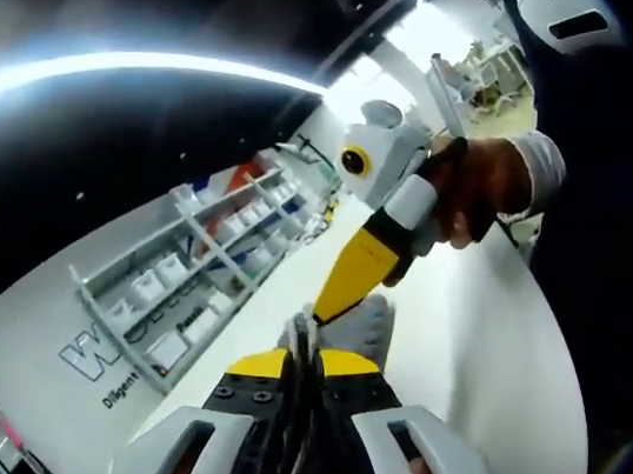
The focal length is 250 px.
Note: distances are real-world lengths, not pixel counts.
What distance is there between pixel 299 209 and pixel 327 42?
3288 mm

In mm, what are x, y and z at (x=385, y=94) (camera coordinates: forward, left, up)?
(4889, -1626, 3230)

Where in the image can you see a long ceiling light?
(117, 61)

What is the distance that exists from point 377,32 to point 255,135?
3710 millimetres

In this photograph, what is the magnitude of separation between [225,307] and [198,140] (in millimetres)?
2391

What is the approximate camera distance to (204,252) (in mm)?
3130

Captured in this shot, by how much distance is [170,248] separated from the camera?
9.183 ft

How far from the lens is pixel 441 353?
16.9 cm

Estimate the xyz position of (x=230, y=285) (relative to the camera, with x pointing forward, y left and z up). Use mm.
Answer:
(3159, 1151, -648)

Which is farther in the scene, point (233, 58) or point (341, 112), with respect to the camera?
point (341, 112)

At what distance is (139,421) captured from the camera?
145.6 cm

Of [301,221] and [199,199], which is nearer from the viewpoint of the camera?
[199,199]

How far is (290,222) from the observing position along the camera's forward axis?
3.93 m

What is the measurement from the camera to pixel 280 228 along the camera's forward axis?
398.8 centimetres

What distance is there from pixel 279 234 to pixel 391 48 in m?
4.89

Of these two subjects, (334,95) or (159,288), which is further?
(334,95)

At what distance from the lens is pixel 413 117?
3.08 m

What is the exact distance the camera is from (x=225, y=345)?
32.21 inches
